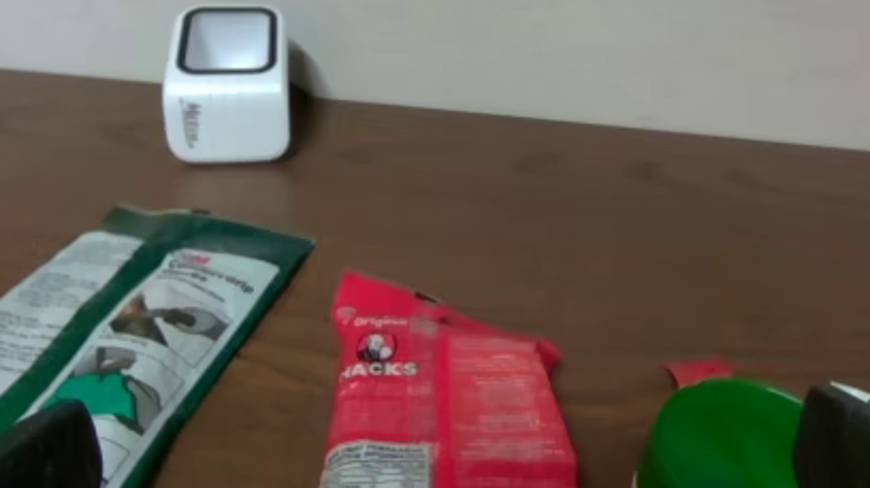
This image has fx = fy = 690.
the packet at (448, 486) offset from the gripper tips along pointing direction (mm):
109
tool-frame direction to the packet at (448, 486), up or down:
down
